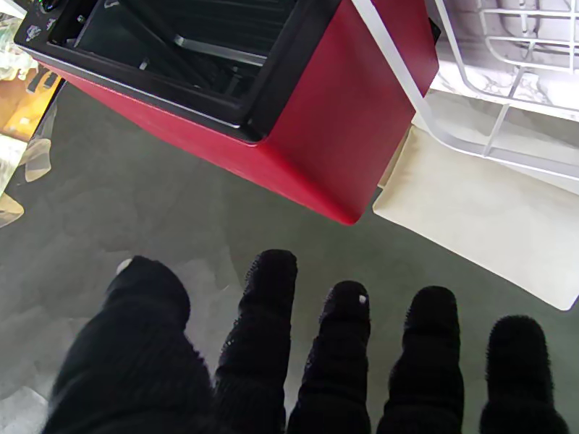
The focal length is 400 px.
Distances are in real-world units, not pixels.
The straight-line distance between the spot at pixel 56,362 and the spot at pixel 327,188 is 742mm.
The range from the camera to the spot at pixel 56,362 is 781mm.
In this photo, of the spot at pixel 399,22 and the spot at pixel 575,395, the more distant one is the spot at pixel 575,395.
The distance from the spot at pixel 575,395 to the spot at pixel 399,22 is 478mm.
